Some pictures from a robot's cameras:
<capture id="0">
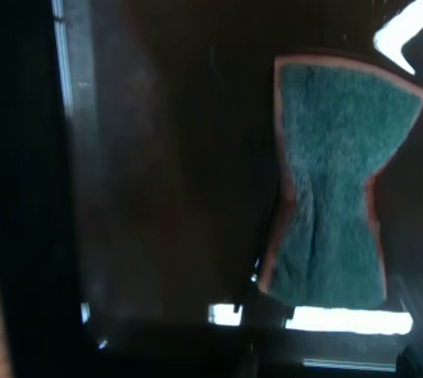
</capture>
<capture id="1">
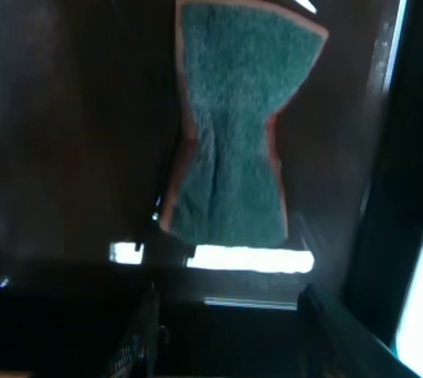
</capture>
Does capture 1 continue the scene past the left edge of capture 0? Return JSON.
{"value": "no"}
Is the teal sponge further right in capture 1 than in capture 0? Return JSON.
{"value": "no"}
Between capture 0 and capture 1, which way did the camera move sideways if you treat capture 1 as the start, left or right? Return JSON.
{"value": "left"}
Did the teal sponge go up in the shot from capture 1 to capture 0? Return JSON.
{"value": "no"}
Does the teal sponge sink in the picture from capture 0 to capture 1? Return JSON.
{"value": "no"}
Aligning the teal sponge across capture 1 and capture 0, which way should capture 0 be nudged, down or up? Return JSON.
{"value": "up"}
